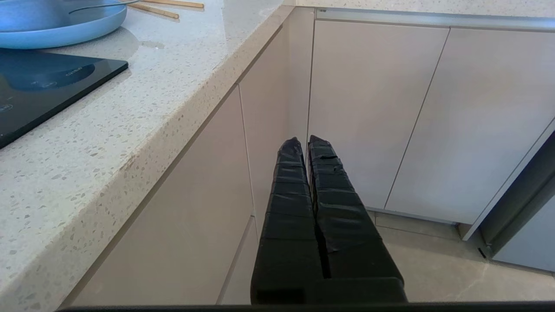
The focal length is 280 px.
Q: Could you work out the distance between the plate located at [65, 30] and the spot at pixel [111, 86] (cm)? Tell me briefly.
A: Between the plate located at [65, 30] and the spot at pixel [111, 86], the distance is 13.6 cm.
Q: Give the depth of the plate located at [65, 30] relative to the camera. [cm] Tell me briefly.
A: The depth of the plate located at [65, 30] is 34.3 cm.
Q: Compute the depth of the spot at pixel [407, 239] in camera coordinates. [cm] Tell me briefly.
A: From the viewpoint of this photo, the spot at pixel [407, 239] is 105.8 cm away.
